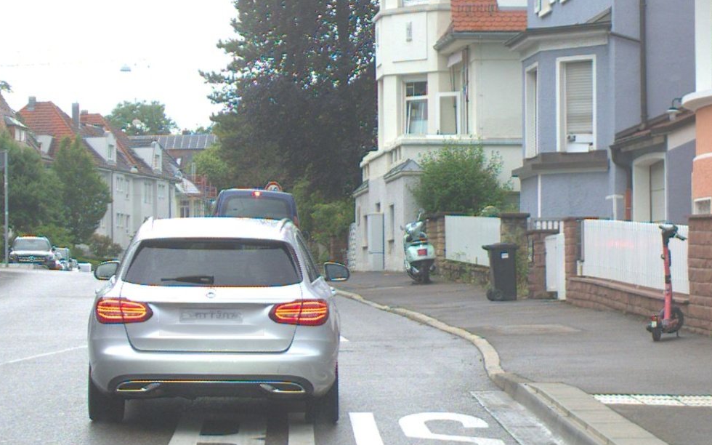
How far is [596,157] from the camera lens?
44118mm

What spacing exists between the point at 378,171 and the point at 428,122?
26.0 feet

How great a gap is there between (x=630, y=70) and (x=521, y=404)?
25.2 meters

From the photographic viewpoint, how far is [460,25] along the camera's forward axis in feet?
199

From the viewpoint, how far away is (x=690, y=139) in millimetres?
40192

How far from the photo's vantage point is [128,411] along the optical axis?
17.1 m

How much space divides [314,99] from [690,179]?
30.3 meters

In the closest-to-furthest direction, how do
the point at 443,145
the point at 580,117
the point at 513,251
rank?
1. the point at 513,251
2. the point at 580,117
3. the point at 443,145

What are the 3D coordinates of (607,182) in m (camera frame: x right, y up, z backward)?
(4.42, 0.70, -43.89)

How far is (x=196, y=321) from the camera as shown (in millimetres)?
16318

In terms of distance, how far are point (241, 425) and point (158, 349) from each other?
746 mm

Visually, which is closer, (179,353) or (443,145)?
(179,353)

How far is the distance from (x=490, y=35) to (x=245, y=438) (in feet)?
136

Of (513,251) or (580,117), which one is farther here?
(580,117)

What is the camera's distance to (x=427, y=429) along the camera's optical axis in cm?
1729

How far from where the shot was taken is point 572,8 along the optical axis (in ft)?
163

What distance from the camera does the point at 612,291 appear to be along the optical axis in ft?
115

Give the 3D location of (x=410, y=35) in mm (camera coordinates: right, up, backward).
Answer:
(1349, 4568, -61662)

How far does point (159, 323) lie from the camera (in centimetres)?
1640

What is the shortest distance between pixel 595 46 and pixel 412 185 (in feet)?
52.4

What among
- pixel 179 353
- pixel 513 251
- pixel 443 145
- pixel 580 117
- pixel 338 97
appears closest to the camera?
pixel 179 353

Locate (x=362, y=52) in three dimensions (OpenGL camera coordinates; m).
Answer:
(0.20, 4.76, -70.52)
